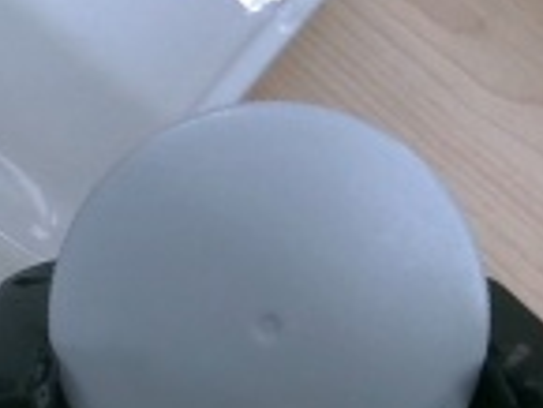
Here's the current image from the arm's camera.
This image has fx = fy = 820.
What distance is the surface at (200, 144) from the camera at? about 8 cm
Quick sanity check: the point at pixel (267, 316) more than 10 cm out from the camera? no
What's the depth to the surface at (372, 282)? about 8 cm
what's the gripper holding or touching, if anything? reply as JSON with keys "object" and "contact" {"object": "round pale grey item with a small dimple", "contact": "appears to be between the dark gripper parts, but a firm grip can't be confirmed"}
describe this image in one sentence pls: A close-up of a smooth, round, pale grey object with a small dimple, between dark parts at the lower left and right edges, with light wood grain and a shiny, translucent or whitish item behind it.
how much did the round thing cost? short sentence I can't tell its price from a photo.
